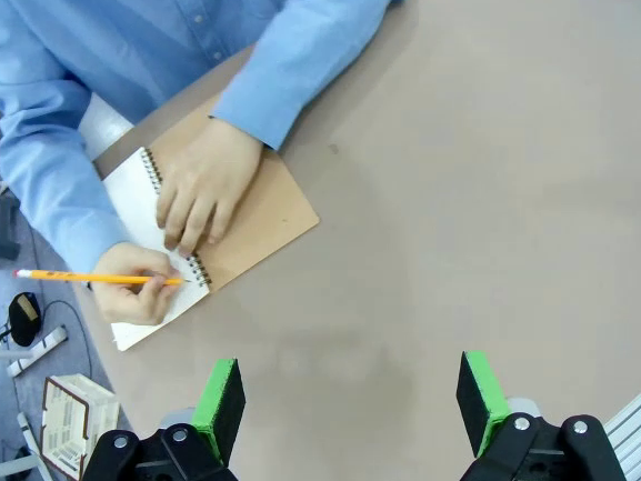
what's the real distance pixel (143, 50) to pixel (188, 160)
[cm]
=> Around 18.0 cm, point to point.
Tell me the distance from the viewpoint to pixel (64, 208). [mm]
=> Estimated at 389 mm.
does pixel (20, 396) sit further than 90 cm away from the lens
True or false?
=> True.
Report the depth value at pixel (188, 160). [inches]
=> I'd estimate 15.7 in.
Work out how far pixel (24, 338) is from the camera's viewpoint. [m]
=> Looks like 1.384 m.
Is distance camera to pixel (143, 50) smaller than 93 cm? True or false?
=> True.
